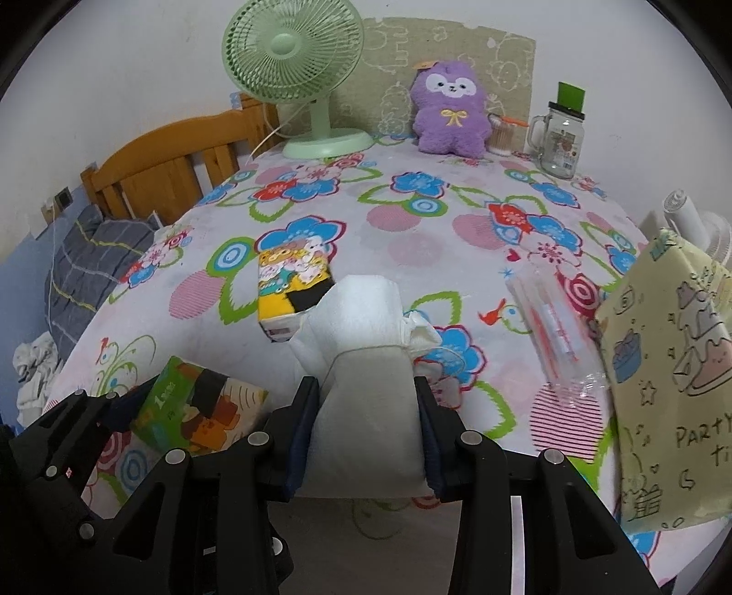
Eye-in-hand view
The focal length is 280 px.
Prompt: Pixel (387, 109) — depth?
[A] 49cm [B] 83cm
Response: A

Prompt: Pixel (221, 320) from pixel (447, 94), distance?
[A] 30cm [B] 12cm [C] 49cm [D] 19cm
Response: C

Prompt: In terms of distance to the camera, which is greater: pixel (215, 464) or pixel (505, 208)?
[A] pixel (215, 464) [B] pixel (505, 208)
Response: B

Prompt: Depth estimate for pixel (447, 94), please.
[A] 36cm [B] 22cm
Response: A

